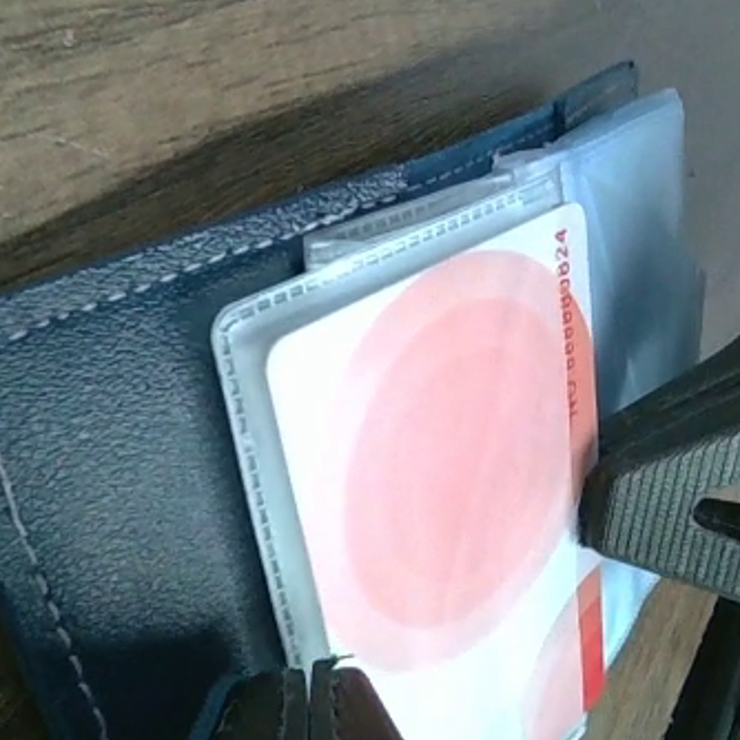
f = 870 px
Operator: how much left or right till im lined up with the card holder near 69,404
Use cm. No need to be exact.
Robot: left 2
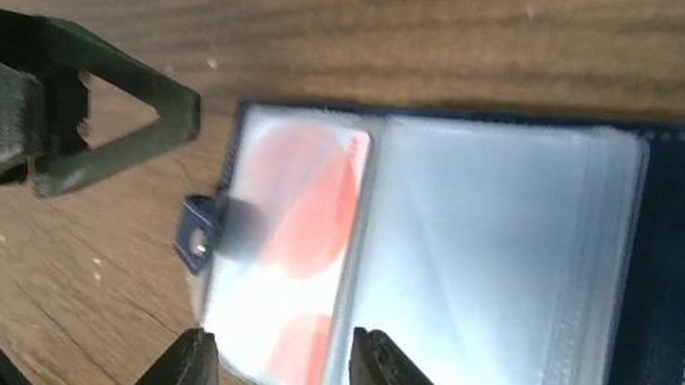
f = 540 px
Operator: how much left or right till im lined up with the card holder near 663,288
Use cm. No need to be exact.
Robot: right 8
